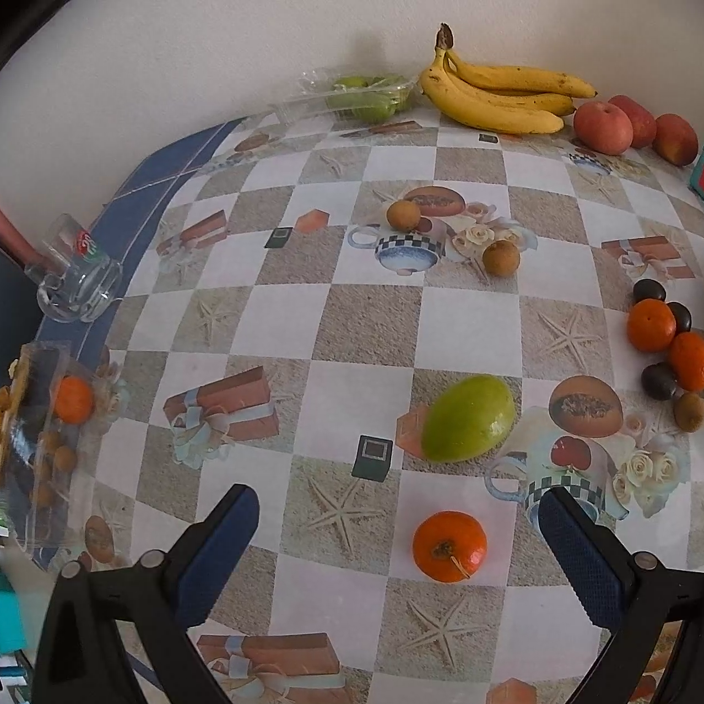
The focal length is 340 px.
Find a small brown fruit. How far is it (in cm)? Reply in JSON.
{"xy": [404, 215], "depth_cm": 23.2}
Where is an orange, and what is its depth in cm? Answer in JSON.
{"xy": [651, 319], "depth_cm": 17.3}
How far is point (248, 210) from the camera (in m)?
0.28
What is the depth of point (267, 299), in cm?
23.9
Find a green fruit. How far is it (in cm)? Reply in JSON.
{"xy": [474, 413], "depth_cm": 16.0}
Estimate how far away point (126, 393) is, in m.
0.23
